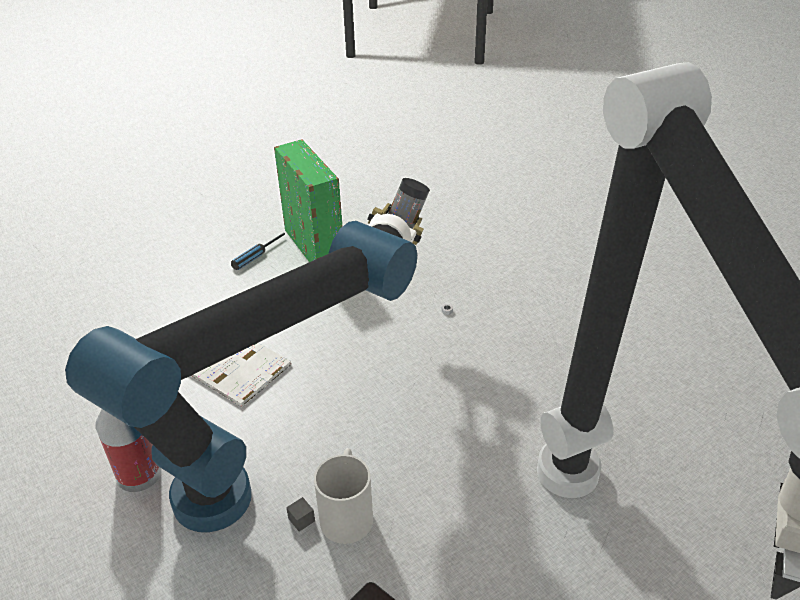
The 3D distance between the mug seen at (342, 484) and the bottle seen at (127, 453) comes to 31 cm.
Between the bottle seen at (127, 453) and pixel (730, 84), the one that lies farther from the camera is pixel (730, 84).
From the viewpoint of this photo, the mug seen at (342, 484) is 119 cm away.
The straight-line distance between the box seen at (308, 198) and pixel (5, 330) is 62 cm.
